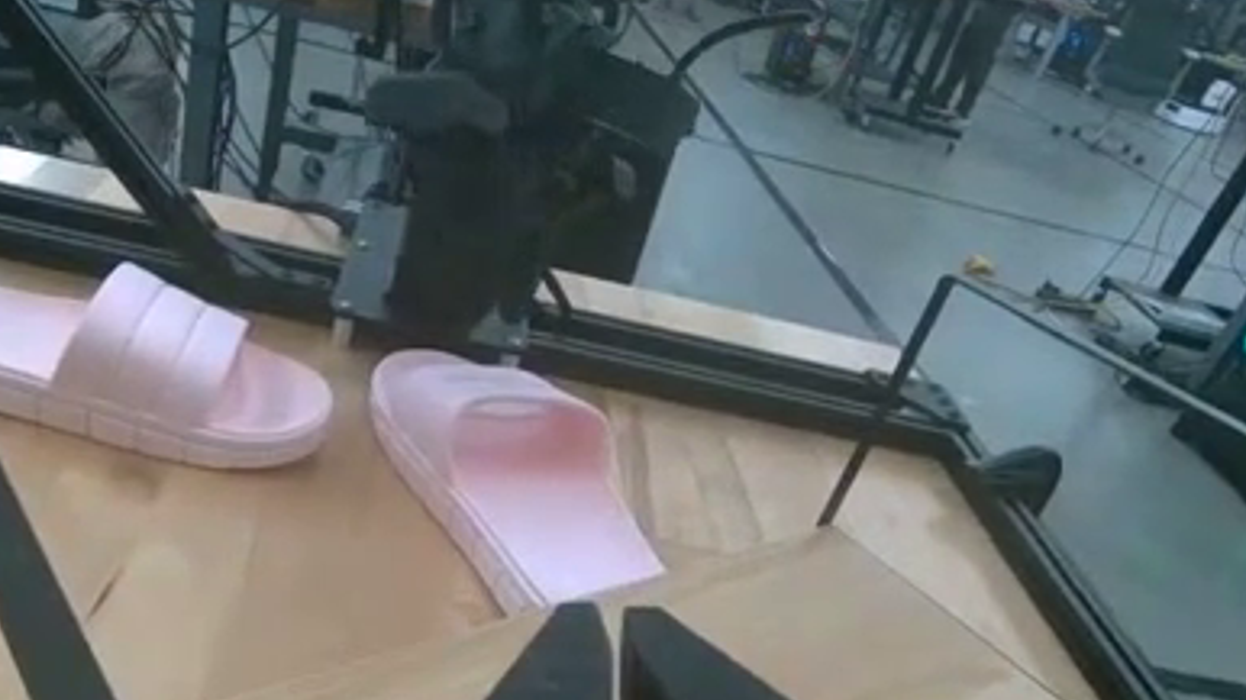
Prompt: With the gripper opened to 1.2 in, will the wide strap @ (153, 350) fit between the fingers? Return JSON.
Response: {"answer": false}

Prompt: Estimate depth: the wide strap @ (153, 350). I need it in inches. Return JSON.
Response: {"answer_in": 19.1}

